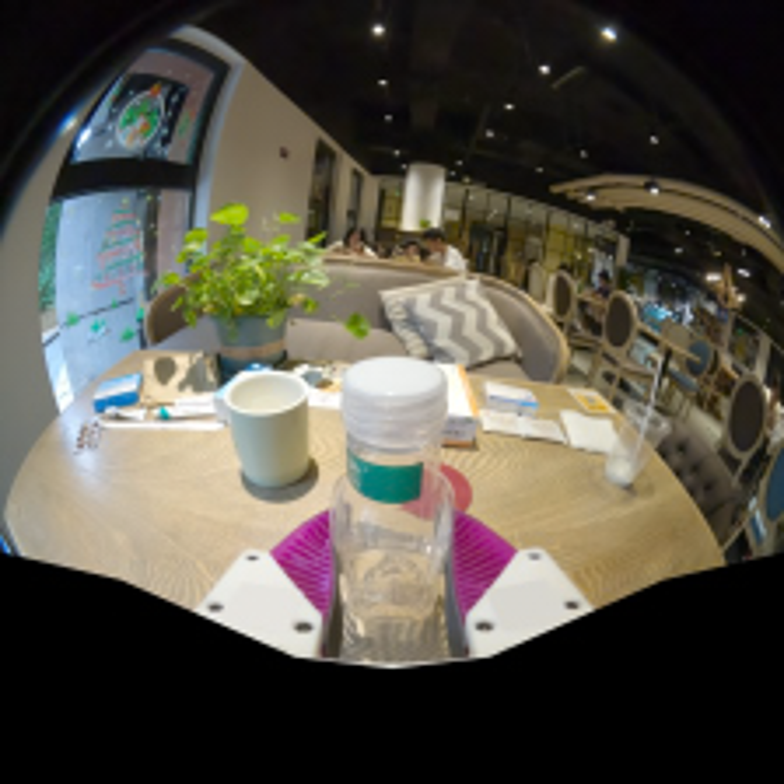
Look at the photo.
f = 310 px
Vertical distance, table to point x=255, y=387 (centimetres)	8
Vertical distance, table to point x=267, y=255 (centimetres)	21
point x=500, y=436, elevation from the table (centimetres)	0
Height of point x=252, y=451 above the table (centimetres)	5
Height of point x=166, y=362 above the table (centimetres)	4
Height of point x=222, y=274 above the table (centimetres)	18
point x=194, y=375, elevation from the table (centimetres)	2
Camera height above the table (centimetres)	25
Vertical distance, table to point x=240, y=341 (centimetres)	7
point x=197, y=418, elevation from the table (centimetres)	0
